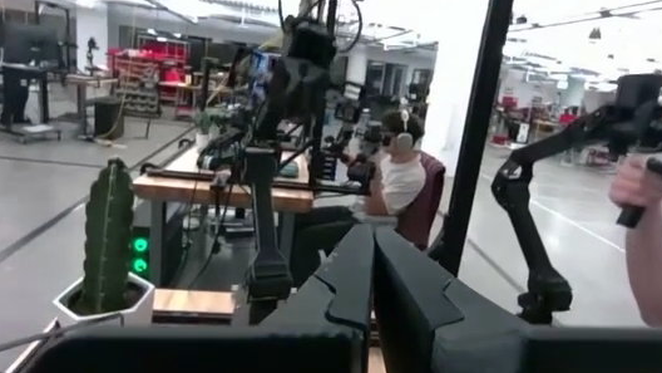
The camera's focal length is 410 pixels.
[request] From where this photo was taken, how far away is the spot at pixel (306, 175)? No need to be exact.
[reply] 213 cm
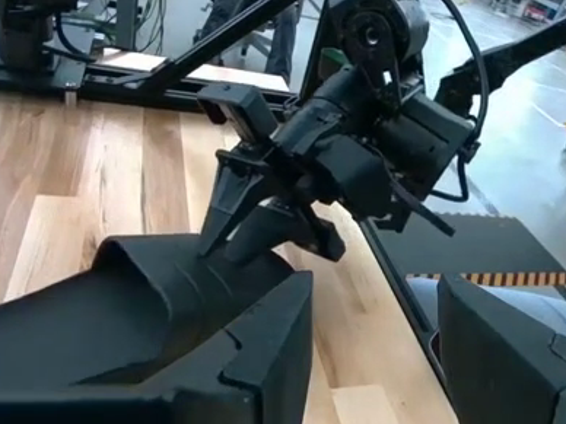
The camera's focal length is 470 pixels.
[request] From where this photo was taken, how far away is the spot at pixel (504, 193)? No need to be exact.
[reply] 271 cm
